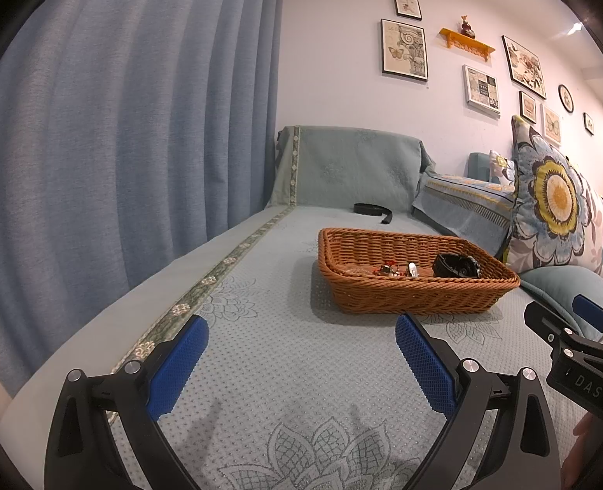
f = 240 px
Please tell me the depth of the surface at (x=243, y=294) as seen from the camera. Around 32 cm.
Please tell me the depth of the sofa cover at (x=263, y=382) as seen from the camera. Around 18 cm.
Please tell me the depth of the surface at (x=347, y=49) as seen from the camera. Around 112 cm.
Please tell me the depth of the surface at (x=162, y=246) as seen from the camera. Around 50 cm.
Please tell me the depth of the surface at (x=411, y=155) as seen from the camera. Around 115 cm.
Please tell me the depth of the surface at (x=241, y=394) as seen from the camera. Around 16 cm.
